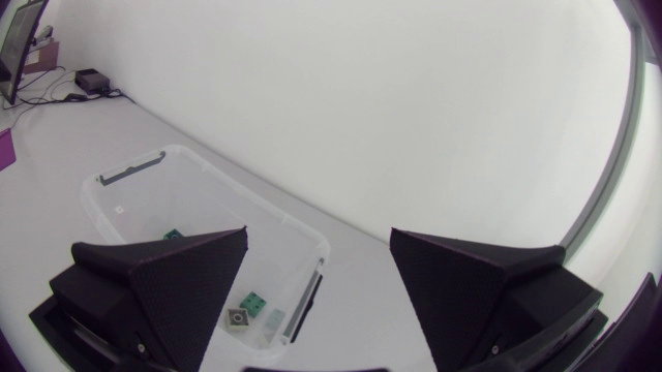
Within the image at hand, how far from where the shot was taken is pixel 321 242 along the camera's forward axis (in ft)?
0.944

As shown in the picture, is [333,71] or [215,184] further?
[333,71]

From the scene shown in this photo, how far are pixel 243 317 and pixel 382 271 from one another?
377 mm

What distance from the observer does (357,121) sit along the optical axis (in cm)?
56.2

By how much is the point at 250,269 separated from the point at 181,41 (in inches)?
27.22

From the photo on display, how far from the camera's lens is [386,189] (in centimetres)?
61.4

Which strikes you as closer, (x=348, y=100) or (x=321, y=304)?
(x=321, y=304)

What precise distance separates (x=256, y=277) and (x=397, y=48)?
22.57 inches

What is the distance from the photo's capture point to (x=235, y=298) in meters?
0.331

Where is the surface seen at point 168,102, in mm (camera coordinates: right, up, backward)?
(-521, 242, -649)

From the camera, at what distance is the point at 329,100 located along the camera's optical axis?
55.7cm

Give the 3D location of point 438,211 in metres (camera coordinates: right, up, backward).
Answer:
(0.331, -0.106, -0.607)

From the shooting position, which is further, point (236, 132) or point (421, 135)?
point (236, 132)

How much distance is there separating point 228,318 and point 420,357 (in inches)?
15.22

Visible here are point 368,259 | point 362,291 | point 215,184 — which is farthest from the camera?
point 368,259

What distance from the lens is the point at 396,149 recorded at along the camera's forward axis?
56.9cm

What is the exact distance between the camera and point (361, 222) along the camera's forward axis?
669 millimetres

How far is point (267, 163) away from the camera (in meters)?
0.657

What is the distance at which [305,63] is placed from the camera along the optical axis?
0.532 meters

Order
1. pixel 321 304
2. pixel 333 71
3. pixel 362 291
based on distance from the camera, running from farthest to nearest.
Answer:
pixel 333 71, pixel 362 291, pixel 321 304

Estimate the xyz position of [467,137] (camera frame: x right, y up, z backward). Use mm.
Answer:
(371, 93, -516)

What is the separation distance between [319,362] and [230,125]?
61.9 centimetres

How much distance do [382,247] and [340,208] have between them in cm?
16.8
